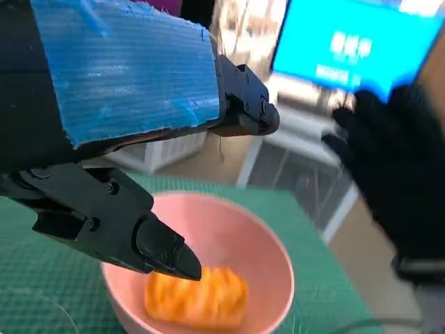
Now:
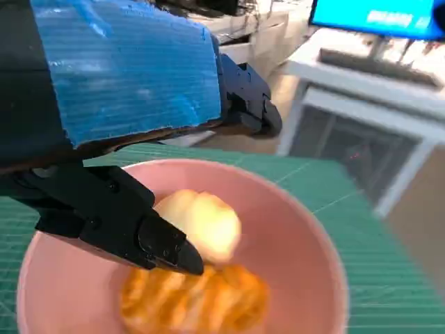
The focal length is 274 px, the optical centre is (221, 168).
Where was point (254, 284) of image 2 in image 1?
[237, 282]
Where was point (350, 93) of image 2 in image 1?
[302, 131]
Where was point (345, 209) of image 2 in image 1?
[298, 231]
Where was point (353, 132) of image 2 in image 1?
[305, 164]
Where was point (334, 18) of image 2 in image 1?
[288, 68]
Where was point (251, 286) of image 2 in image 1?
[235, 285]
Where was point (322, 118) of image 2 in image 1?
[279, 151]
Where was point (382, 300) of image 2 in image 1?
[324, 297]
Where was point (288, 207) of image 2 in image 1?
[259, 229]
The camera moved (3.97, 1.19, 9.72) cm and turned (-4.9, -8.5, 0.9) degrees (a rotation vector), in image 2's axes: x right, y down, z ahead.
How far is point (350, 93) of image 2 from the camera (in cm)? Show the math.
Same point in image 1: (302, 131)
Lens distortion: small
Without the rotation = (302, 131) rotated by (4.9, 8.5, -0.9) degrees = (350, 102)
Parallax in y = 102 - 93 = 9 px, too small to triangulate
Depth ~ 99.1 cm
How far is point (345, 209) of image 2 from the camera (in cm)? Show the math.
Same point in image 1: (298, 231)
Lens distortion: small
Without the rotation = (298, 231) rotated by (4.9, 8.5, -0.9) degrees = (343, 208)
Parallax in x = 343 - 345 = -2 px, too small to triangulate
Depth ~ 40.7 cm
